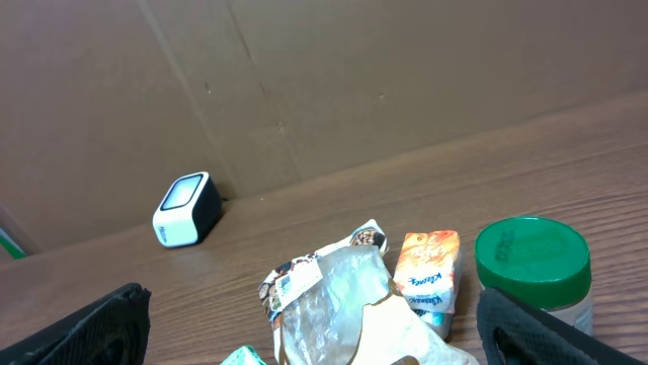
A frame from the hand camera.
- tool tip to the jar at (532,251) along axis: 10 centimetres
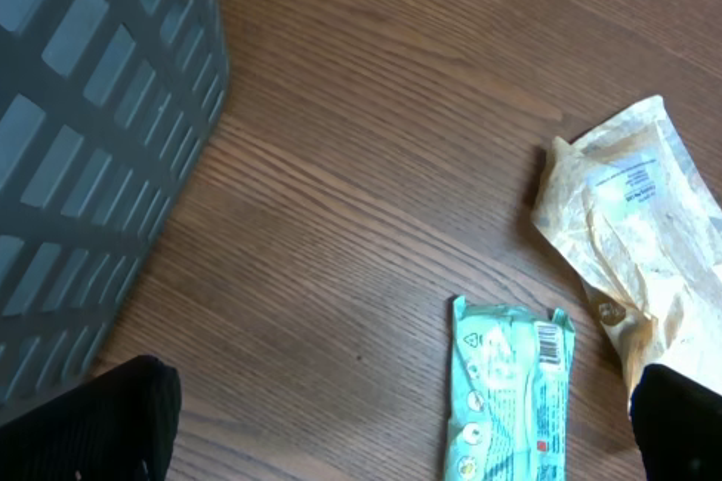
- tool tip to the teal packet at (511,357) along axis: 16 centimetres
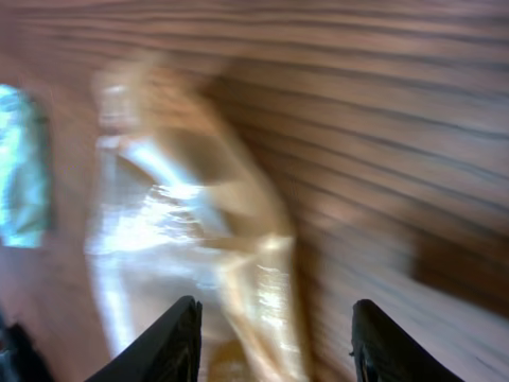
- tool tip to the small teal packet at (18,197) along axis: 17 centimetres
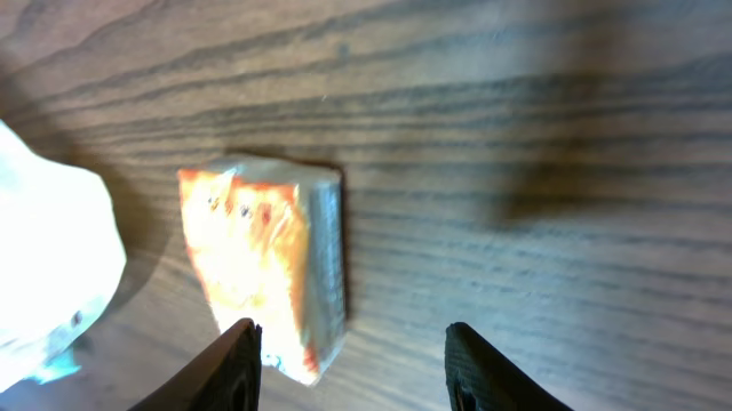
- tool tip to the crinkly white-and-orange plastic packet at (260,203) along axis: 3 centimetres
